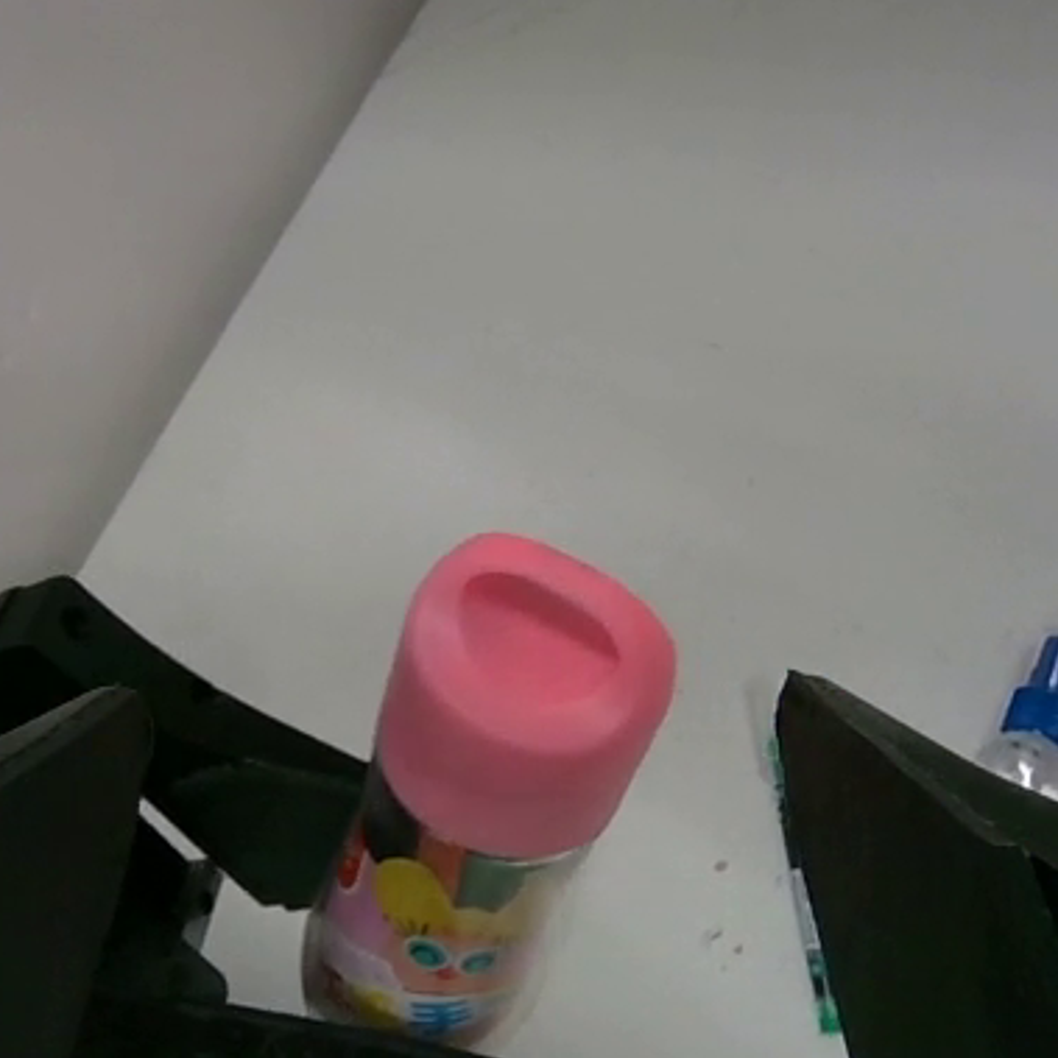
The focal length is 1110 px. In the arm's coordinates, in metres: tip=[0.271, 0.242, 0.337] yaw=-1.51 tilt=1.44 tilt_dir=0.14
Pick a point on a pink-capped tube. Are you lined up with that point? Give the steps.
Pink-capped tube: at (534, 668)
Going straight down, the gripper lands at: (509, 734)
Offset right in the picture ≈ 0.003 m
Offset up in the picture ≈ 0.010 m
Picture right, in the arm's axes = (cos(yaw), sin(yaw)) = (cos(-1.51), sin(-1.51)) = (0.061, -0.998)
Picture up, in the arm's axes = (-sin(yaw), cos(yaw)) = (0.998, 0.061)
Move = offset right × picture right + offset up × picture up = 0.003 × (0.061, -0.998) + 0.010 × (0.998, 0.061) = (0.010, -0.002) m
Goal = tip + move = (0.271, 0.242) + (0.010, -0.002) = (0.281, 0.240) m
Distance to move = √(0.010² + (-0.002)²) = 0.010 m
Lined up (within 0.02 m)? 0.010 < 0.02, so yes
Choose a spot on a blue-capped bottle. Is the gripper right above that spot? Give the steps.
Blue-capped bottle: at (1031, 749)
Going straight down, the gripper lands at: (509, 734)
Offset right in the picture ≈ 0.039 m
Offset up in the picture ≈ 0.079 m
Picture right, in the arm's axes = (cos(yaw), sin(yaw)) = (cos(-1.51), sin(-1.51)) = (0.061, -0.998)
Picture up, in the arm's axes = (-sin(yaw), cos(yaw)) = (0.998, 0.061)
Move = offset right × picture right + offset up × picture up = 0.039 × (0.061, -0.998) + 0.079 × (0.998, 0.061) = (0.081, -0.034) m
Goal = tip + move = (0.271, 0.242) + (0.081, -0.034) = (0.352, 0.208) m
Distance to move = √(0.081² + (-0.034)²) = 0.088 m
Lined up (within 0.02 m)? 0.088 ≥ 0.02, so no
